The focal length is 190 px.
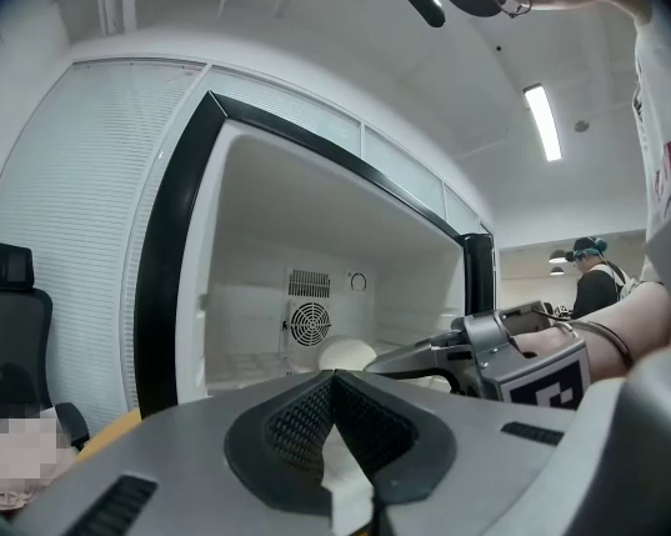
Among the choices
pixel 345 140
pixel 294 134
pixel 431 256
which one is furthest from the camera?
pixel 345 140

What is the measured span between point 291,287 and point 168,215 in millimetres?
254

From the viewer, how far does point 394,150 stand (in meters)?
1.382

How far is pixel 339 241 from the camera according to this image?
0.291 m

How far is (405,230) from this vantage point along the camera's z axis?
0.234 metres

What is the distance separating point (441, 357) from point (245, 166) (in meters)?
0.220

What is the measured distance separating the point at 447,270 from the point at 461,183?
101.33 inches

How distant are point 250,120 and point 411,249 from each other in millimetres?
280

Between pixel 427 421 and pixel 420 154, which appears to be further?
pixel 420 154

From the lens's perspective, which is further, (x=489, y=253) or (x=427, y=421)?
(x=489, y=253)

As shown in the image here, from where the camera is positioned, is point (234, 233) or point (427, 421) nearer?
point (427, 421)

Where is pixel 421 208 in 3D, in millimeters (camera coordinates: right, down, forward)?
(104, -74, 214)

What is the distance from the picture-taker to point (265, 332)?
0.279 metres

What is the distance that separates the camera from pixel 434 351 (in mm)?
146

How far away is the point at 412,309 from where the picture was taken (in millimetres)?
347

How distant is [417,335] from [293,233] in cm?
28.8

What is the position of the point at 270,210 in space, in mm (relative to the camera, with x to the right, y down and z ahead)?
(-67, -60, 187)

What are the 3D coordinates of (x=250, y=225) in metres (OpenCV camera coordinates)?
(-0.108, -0.055, 0.226)

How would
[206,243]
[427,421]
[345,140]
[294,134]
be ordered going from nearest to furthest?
[427,421], [206,243], [294,134], [345,140]

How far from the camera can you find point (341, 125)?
111.4 centimetres

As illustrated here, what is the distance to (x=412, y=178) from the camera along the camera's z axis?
146.9cm

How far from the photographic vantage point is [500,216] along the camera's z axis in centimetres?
274.4

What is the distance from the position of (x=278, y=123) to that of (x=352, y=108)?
61.88 inches
